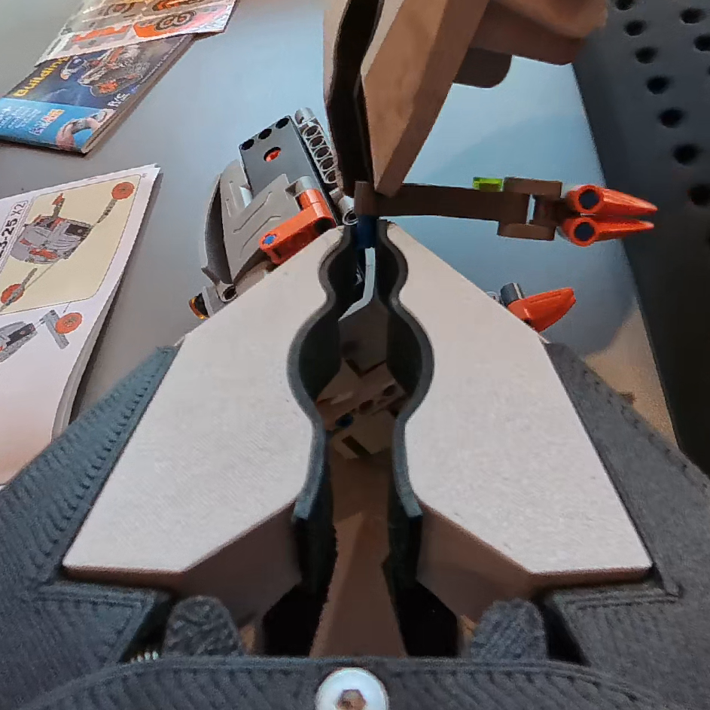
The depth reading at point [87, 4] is 49 centimetres.
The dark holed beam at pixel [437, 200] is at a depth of 15 centimetres.
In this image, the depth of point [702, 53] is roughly 24 centimetres.
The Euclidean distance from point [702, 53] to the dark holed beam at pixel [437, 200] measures 17 centimetres.
